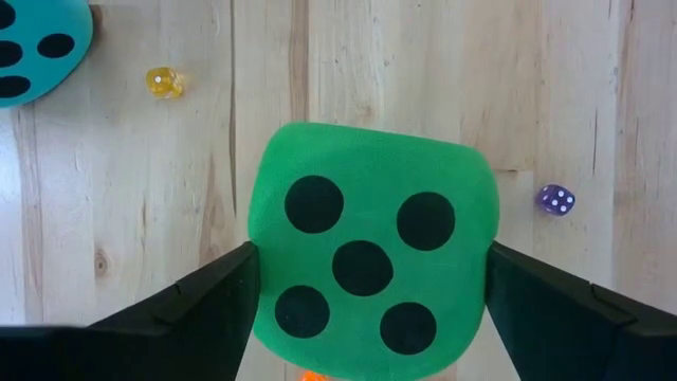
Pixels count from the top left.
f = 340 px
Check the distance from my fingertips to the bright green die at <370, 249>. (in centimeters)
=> Around 1.1 centimeters to the bright green die at <370, 249>.
